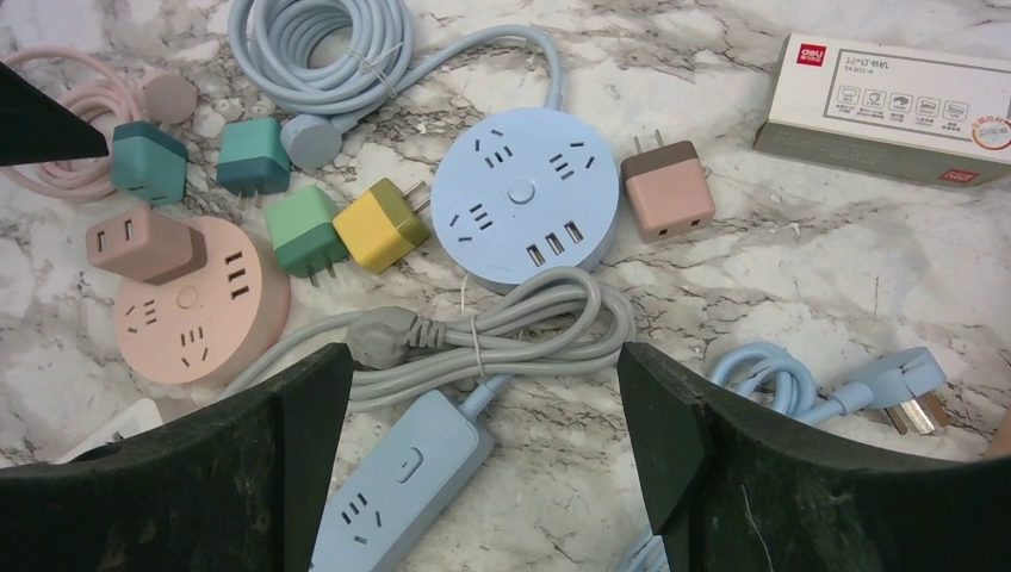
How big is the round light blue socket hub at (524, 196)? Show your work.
Actual size ≈ 10.7 cm
Opposite edges: (433, 219), (618, 174)
Size in the image = √((618 − 433)² + (219 − 174)²) = 190 px
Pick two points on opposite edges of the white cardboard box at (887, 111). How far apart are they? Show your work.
Actual size ≈ 6.3 cm
Opposite edges: (880, 173), (896, 47)
Size in the image = √((896 − 880)² + (173 − 47)²) = 127 px
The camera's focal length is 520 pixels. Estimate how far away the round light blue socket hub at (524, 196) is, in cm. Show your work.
Distance = focal length × actual size / size in the image = 520 × 10.7 / 190 = 29.3 cm
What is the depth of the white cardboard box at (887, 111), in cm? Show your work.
Distance = focal length × actual size / size in the image = 520 × 6.3 / 127 = 25.8 cm
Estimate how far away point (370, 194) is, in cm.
31.3
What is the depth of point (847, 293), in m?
0.271
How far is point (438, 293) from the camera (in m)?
0.318
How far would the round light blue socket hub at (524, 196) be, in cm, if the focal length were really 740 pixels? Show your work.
Distance = focal length × actual size / size in the image = 740 × 10.7 / 190 = 41.7 cm
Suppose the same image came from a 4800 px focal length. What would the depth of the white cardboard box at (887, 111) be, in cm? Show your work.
Distance = focal length × actual size / size in the image = 4800 × 6.3 / 127 = 238.1 cm
